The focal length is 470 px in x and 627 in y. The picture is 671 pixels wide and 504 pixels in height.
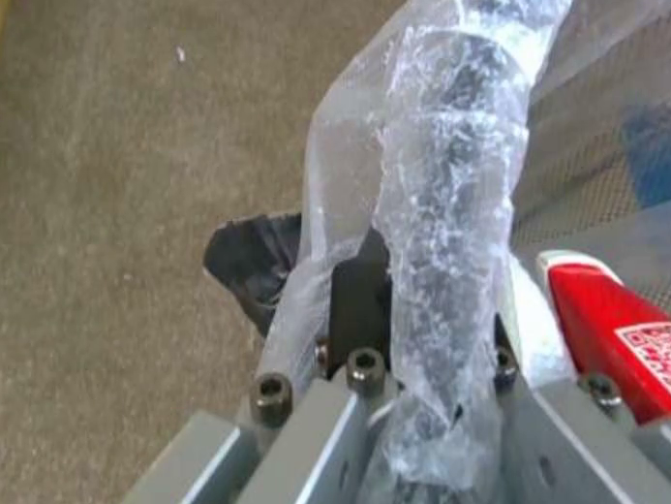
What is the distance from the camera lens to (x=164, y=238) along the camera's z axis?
474mm

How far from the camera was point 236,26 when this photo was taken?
2.124 ft

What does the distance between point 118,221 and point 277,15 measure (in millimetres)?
335

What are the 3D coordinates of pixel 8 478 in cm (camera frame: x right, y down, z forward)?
(-23.9, 12.4, 35.2)

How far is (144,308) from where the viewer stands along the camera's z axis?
437mm

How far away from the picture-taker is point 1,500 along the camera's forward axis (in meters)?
0.345

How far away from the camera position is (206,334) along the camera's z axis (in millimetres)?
439

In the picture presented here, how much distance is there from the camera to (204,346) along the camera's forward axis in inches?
17.08

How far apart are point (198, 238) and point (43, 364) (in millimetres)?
157

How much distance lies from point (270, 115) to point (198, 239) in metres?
0.165

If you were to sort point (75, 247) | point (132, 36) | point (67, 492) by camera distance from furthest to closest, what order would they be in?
point (132, 36) → point (75, 247) → point (67, 492)

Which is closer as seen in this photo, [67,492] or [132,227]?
[67,492]

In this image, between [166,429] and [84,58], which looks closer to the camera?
[166,429]

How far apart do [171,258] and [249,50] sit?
266 mm

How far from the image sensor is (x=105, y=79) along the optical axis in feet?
1.803

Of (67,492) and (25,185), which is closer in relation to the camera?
(67,492)

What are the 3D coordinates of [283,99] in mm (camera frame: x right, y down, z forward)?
(-65, -144, 601)

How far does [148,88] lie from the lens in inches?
22.11

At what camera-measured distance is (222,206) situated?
0.508 m

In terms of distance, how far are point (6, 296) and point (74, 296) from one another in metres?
0.051

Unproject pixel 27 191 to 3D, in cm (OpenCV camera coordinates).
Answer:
(-29.2, -4.3, 45.9)

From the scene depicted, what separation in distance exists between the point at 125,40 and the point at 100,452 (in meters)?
0.386

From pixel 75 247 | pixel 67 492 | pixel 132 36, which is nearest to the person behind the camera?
pixel 67 492
